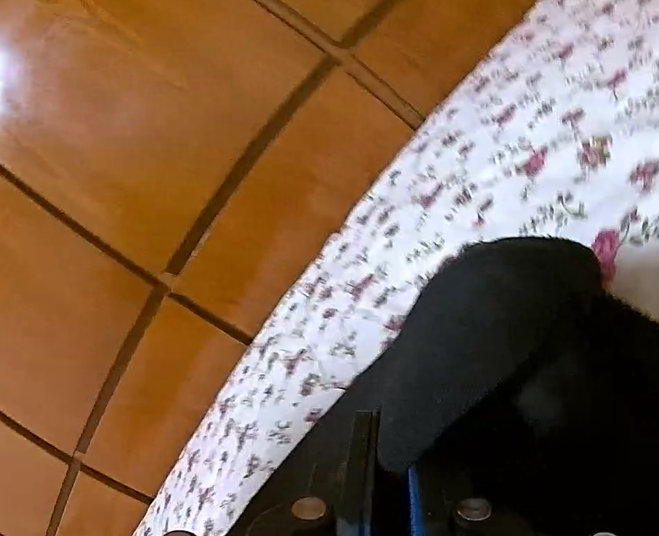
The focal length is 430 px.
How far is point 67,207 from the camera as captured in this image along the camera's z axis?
1.683 feet

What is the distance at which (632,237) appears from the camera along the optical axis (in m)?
0.156

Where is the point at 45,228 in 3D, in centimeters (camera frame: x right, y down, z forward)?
(-40.6, -6.5, 51.3)

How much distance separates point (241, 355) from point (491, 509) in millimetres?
569

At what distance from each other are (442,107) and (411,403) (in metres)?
0.473

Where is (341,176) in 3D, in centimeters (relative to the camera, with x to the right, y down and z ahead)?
(1.4, -12.3, 57.2)

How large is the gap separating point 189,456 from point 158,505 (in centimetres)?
11.4

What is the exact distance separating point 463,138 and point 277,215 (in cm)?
27.3

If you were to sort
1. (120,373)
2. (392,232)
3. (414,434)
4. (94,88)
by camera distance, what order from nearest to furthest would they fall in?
(414,434), (392,232), (94,88), (120,373)

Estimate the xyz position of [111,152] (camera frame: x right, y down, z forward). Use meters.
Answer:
(-0.293, -0.157, 0.506)

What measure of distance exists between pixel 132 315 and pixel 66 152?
0.250 metres

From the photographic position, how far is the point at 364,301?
0.357 meters

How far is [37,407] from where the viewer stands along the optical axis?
575mm

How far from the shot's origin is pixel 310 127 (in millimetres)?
547

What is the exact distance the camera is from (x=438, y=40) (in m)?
0.539

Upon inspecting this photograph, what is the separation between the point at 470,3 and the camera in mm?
527

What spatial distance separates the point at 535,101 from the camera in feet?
1.035

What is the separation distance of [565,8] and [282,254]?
1.620ft

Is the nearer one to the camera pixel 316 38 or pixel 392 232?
pixel 392 232

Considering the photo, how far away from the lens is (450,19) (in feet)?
1.742

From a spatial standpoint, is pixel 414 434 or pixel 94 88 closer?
pixel 414 434

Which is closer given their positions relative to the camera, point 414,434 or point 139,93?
point 414,434

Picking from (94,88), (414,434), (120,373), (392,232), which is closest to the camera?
(414,434)
